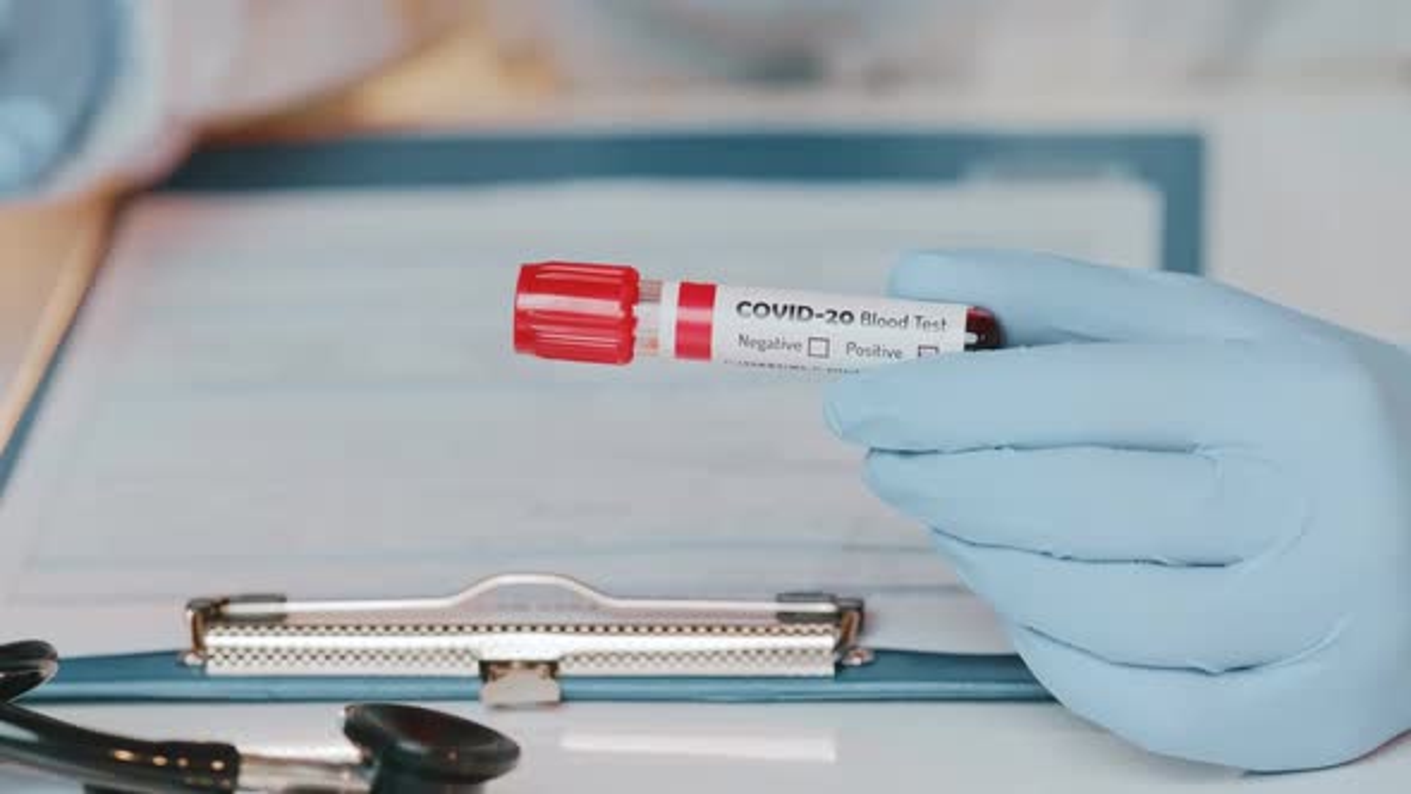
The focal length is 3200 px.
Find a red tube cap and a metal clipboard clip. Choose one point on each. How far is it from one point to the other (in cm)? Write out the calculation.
Red tube cap: pixel (577, 312), depth ≈ 49.0 cm
Metal clipboard clip: pixel (527, 637), depth ≈ 50.6 cm
Gap in the image plane ≈ 5.2 cm
Depth gap = 50.6 − 49.0 = 1.6 cm
Total distance = √(gap in the image plane² + depth gap²) = √(5.2² + 1.6²) = 5.4 cm
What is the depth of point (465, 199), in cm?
64.4
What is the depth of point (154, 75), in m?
0.622
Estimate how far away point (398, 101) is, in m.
0.696
